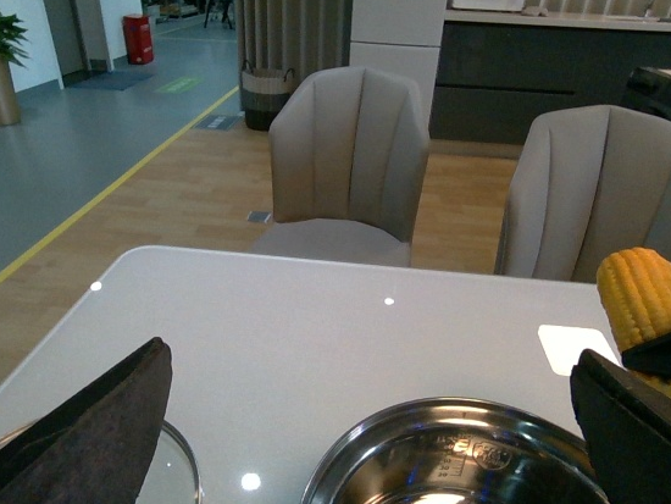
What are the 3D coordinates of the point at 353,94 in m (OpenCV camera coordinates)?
(0.050, -0.455, 1.414)

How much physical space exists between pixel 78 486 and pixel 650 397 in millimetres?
93

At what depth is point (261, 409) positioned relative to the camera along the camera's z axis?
0.536 metres

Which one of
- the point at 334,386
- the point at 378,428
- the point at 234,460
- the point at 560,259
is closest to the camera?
the point at 378,428

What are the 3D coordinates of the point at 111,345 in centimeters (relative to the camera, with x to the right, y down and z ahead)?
(-28.9, 12.1, 61.8)

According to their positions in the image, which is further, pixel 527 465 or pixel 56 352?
pixel 56 352

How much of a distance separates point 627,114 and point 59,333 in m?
1.232

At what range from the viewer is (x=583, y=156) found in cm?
112.3

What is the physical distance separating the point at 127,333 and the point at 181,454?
8.88 inches

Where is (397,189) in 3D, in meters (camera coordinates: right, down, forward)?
(0.178, -0.180, 1.423)

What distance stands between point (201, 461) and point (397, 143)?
108.9cm

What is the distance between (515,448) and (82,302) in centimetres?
60.8

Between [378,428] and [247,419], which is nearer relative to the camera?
[378,428]

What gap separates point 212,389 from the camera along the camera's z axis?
0.559 m

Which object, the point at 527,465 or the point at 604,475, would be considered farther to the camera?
the point at 527,465

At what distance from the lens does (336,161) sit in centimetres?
149.3

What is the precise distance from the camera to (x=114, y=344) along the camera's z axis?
62.1 centimetres

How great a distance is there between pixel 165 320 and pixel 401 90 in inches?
38.03

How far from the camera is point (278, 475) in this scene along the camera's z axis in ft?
1.517

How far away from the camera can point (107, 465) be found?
0.250 feet

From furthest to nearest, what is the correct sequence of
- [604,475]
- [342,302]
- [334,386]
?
[342,302] → [334,386] → [604,475]

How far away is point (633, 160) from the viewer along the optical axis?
3.650ft

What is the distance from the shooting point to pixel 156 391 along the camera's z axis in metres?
0.092
